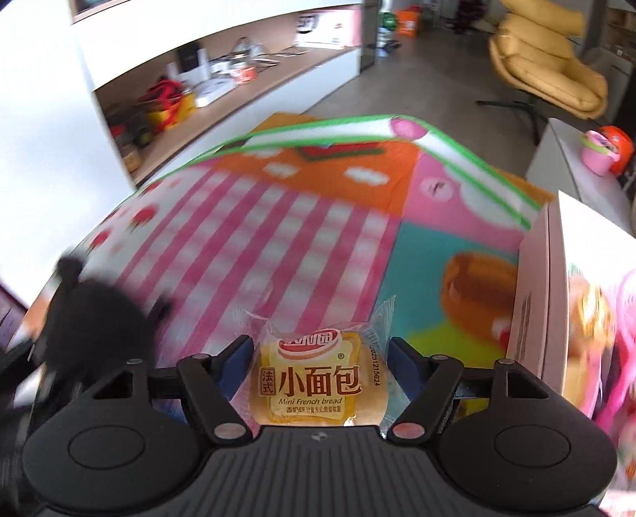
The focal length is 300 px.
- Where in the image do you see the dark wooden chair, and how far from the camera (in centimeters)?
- No dark wooden chair in view, so I can't say.
- If I'm looking through this camera, how far away is pixel (377, 242)? Roughly is fine.
- 23 centimetres
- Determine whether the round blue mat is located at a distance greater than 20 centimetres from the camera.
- I don't see the round blue mat anywhere in the frame.
- Depth of the mat near (275, 224) from the viewer? Roughly is fine.
- 24 centimetres
- What is the distance between the camera and the pink cardboard box near (538, 305)? Roughly is fine.
- 14 centimetres
- Depth of the wrapped mini French bread packet from the viewer? Roughly is fine.
- 11 centimetres
